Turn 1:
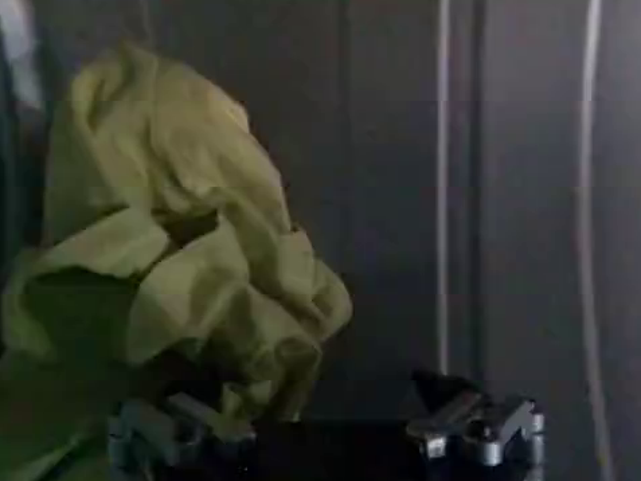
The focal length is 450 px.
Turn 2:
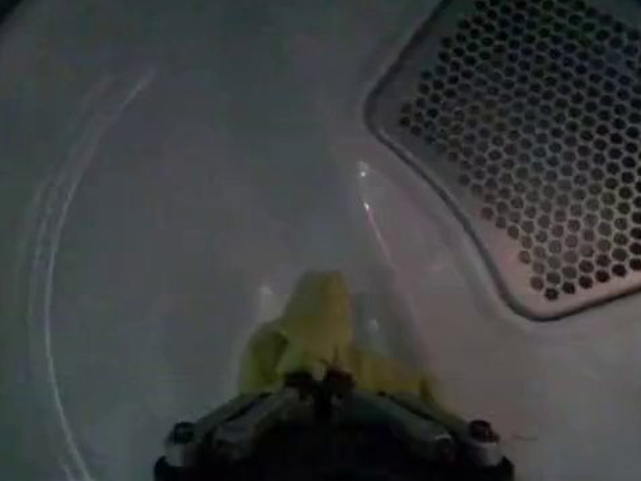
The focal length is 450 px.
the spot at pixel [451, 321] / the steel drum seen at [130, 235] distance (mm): 167
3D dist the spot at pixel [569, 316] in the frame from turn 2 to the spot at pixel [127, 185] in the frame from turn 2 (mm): 226
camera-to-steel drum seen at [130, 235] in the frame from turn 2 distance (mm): 222
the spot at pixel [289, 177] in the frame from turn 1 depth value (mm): 199
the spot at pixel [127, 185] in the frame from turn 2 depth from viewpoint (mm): 222
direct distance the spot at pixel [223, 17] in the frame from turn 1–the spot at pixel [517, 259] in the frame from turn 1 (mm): 169
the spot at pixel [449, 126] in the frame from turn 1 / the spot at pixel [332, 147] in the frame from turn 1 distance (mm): 50
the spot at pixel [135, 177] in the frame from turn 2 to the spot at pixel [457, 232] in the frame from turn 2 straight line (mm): 167
